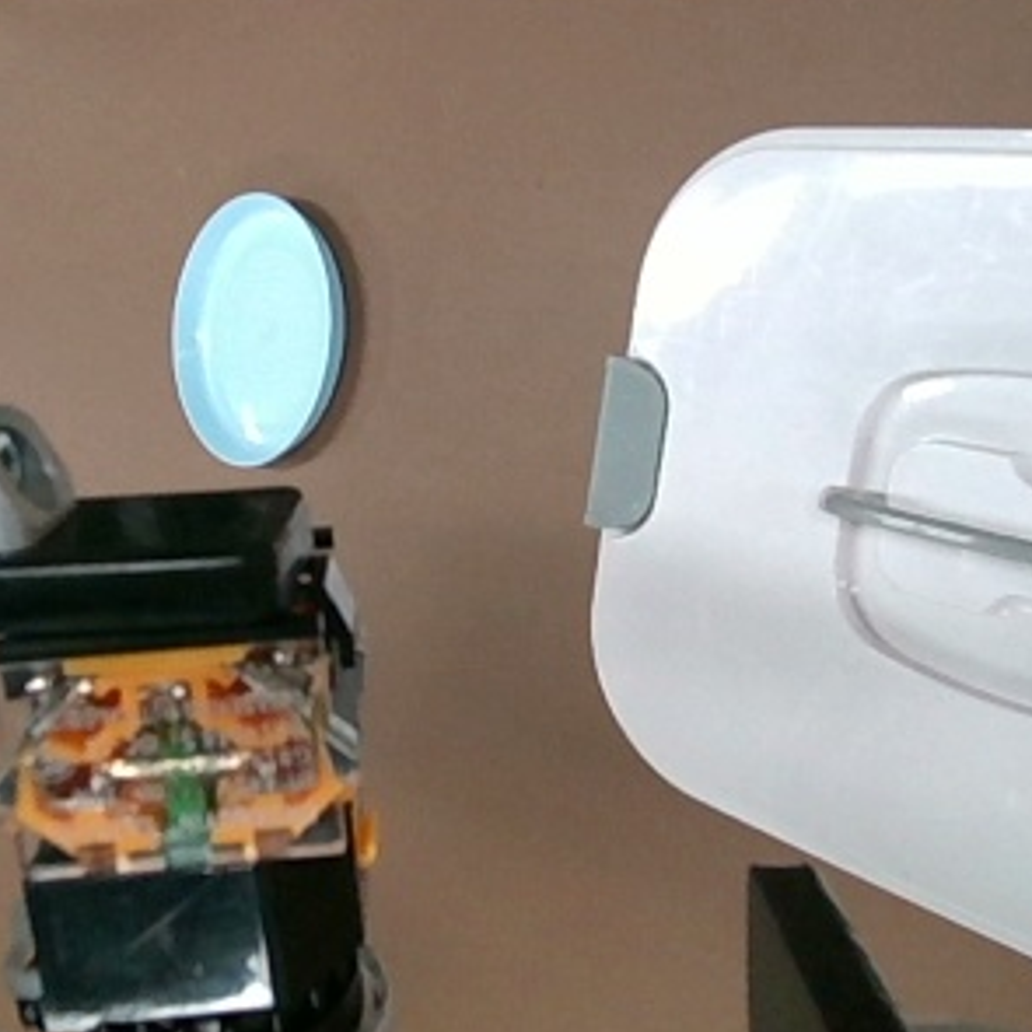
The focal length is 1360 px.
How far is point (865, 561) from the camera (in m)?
0.434
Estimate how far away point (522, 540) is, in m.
0.753
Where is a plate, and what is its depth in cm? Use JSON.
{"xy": [264, 288], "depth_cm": 91.3}
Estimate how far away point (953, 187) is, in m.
0.416
